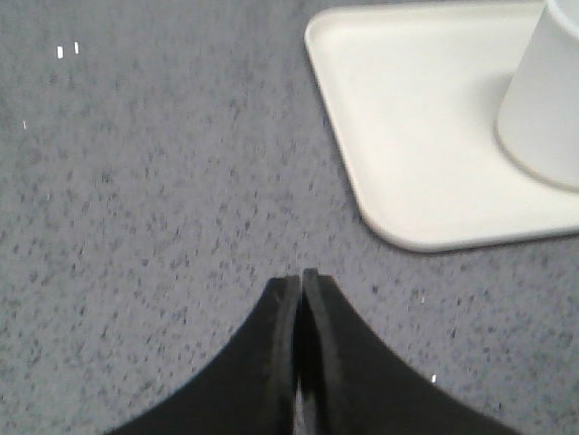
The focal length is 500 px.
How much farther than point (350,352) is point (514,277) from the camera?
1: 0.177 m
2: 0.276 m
1
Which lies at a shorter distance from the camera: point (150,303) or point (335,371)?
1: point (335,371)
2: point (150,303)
1
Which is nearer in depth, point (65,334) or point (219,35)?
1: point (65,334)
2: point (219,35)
1
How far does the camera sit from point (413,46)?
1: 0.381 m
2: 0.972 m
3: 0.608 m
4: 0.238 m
1
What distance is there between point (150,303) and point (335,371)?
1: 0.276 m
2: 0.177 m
2
